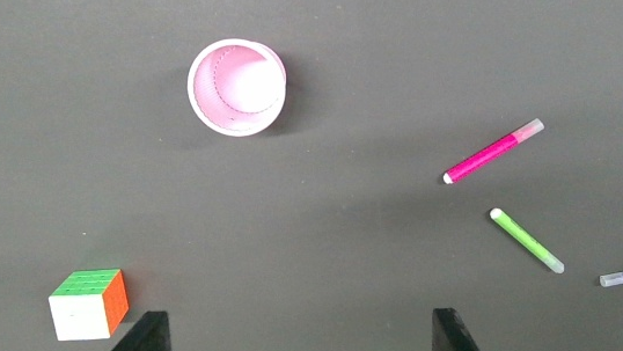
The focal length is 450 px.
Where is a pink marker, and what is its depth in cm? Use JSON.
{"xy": [534, 126], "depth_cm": 54.3}
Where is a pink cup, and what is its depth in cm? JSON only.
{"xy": [236, 77], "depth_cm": 50.5}
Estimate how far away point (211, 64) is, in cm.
45.3
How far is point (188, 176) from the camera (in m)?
0.54
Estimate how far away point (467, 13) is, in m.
0.51
